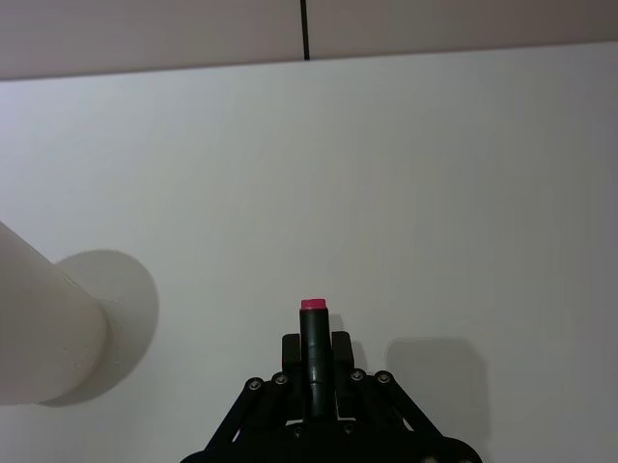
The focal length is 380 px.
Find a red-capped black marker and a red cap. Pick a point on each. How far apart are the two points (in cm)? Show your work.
Red-capped black marker: at (316, 352), depth ≈ 15.1 cm
Red cap: at (321, 303), depth ≈ 16.7 cm
Gap in the image plane ≈ 1.7 cm
Depth gap = 16.7 - 15.1 = 1.6 cm
Total distance = sqrt(gap in the image plane^2 + depth gap^2) = sqrt(1.7^2 + 1.6^2) = 2.3 cm
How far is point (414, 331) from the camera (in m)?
0.27
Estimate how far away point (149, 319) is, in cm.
26.8
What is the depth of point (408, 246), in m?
0.29
